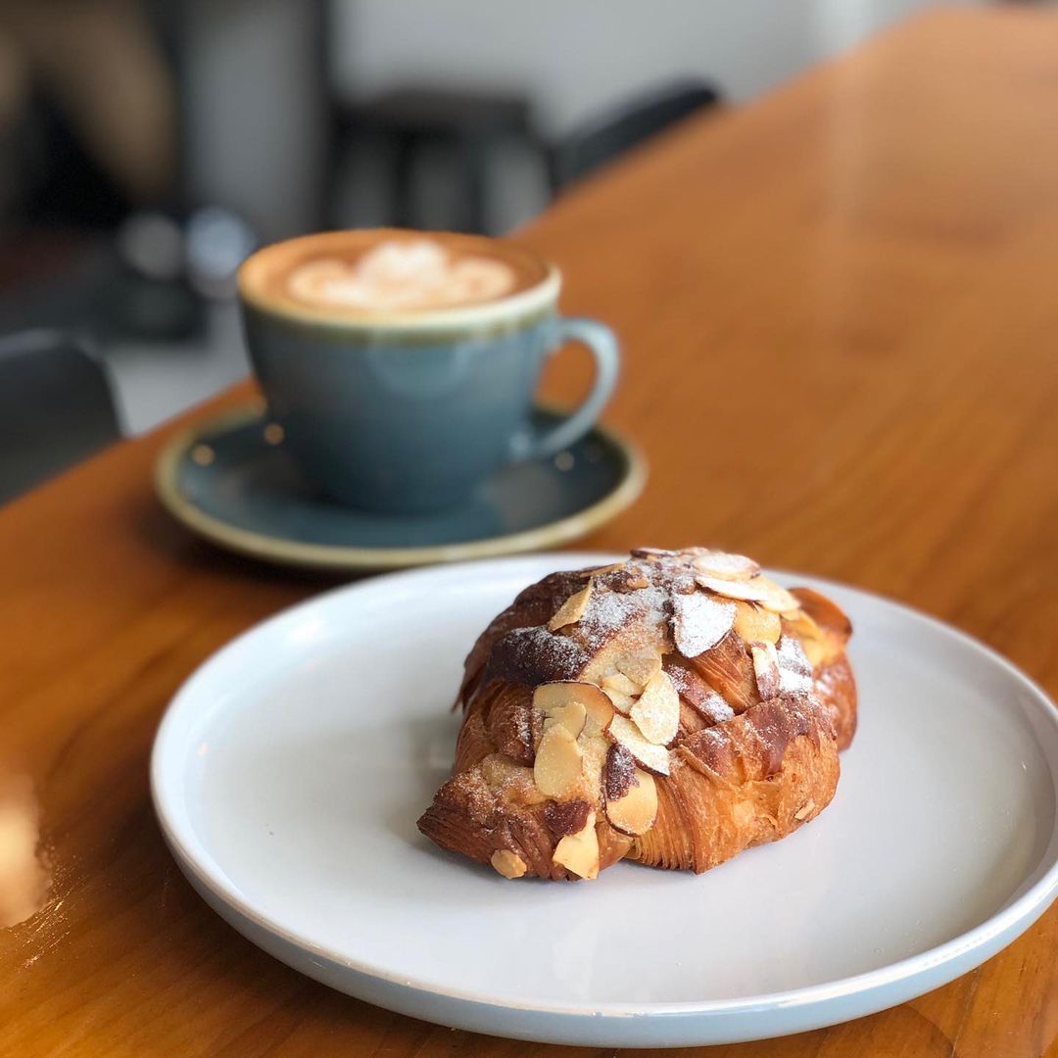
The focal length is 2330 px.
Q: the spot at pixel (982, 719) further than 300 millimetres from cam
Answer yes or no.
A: Yes
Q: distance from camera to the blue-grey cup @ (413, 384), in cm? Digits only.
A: 74.9
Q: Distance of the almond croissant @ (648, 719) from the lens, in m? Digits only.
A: 0.567
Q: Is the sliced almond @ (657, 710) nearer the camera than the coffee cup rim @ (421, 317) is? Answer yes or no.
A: Yes
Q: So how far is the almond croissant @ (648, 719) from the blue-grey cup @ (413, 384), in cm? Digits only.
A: 21.4
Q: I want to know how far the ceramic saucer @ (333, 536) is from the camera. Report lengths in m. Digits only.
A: 0.760
